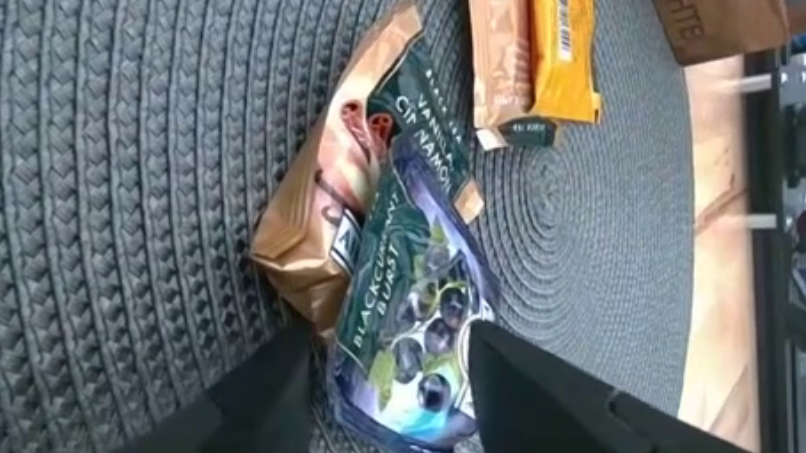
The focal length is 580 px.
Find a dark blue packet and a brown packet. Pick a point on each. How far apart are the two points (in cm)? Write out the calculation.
Dark blue packet: at (421, 288), depth: about 13.5 cm
Brown packet: at (386, 102), depth: about 13.0 cm
Offset in the image plane: about 4.3 cm
Depth offset = 13.5 - 13.0 = 0.5 cm
Total distance = sqrt(offset in the image plane^2 + depth offset^2) = sqrt(4.3^2 + 0.5^2) = 4.3 cm
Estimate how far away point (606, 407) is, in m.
0.07
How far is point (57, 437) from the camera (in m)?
0.09
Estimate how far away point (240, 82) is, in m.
0.11
